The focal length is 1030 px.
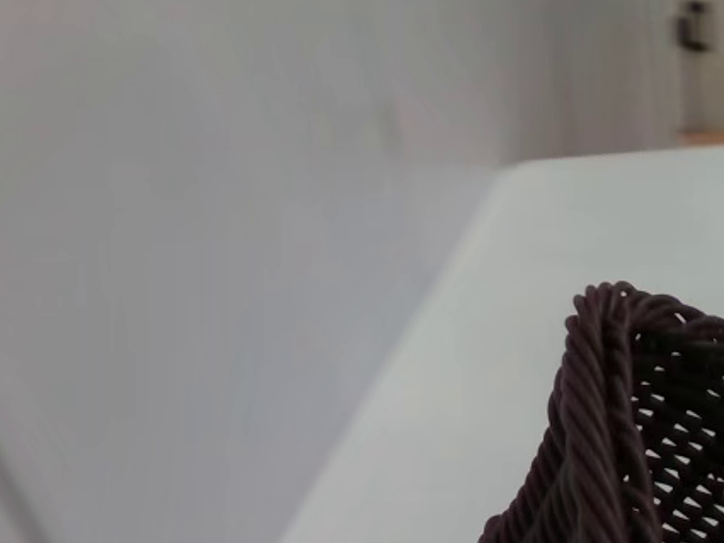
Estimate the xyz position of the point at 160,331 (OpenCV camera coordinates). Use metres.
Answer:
(-0.104, 0.031, 0.543)

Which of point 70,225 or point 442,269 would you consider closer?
point 70,225

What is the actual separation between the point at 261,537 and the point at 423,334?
8.48 inches

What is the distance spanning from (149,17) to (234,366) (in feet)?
0.66

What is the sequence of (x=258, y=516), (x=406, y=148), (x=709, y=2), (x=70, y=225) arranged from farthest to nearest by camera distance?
1. (x=709, y=2)
2. (x=406, y=148)
3. (x=258, y=516)
4. (x=70, y=225)

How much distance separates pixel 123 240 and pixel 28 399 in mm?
95

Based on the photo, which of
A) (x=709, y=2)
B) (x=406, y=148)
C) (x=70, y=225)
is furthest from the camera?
(x=709, y=2)

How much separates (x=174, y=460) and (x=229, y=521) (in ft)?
0.23

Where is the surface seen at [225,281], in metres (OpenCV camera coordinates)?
(-0.078, 0.006, 0.596)

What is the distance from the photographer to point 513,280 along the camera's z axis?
80.8cm

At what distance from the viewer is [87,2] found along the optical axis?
0.49 metres

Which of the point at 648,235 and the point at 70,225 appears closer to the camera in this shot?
the point at 70,225

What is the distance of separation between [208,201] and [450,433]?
0.22m

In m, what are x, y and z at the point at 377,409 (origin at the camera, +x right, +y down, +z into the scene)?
(0.011, 0.096, 0.715)

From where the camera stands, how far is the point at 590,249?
816 mm

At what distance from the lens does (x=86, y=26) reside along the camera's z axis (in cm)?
48.8

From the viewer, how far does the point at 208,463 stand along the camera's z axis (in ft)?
1.92

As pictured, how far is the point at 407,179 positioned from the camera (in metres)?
0.82

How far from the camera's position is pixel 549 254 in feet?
2.71

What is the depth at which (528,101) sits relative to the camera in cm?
109.5

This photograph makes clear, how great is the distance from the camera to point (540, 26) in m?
1.13

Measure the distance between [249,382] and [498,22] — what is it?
52.7 cm

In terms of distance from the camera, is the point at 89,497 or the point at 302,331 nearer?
the point at 89,497
